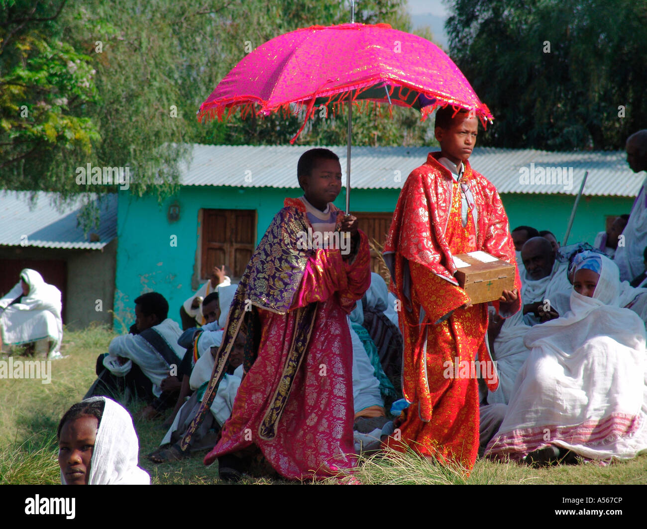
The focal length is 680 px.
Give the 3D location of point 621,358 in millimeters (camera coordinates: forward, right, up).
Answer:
(4402, 1936, -612)

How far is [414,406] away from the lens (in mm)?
3912

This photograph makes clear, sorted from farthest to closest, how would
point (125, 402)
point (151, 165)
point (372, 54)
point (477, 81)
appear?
1. point (477, 81)
2. point (151, 165)
3. point (125, 402)
4. point (372, 54)

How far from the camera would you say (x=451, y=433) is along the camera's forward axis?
3873 mm

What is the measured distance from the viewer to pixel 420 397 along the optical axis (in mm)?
3807

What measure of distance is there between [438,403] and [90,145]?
686 centimetres

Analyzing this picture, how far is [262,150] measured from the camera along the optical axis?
16281mm

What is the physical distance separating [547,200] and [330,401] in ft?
34.0

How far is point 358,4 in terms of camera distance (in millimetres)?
21641

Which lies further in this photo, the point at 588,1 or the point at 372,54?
the point at 588,1

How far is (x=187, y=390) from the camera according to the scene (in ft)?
18.0

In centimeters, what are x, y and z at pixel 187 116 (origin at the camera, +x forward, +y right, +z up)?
(1198, -240, 262)

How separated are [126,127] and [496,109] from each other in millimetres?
11510

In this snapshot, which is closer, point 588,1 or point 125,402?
point 125,402

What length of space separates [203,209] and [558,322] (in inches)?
427

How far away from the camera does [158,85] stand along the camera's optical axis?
10797 millimetres

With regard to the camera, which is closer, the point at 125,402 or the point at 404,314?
the point at 404,314

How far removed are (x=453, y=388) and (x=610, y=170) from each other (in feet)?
38.2

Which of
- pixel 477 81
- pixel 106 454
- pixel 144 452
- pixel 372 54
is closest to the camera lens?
pixel 106 454

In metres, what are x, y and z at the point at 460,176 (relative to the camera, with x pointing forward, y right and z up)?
(4.05, 0.82, 0.53)

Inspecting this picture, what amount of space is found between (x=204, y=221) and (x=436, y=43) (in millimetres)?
10876

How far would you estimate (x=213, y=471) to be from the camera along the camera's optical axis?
4352mm

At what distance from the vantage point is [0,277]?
15.8 meters
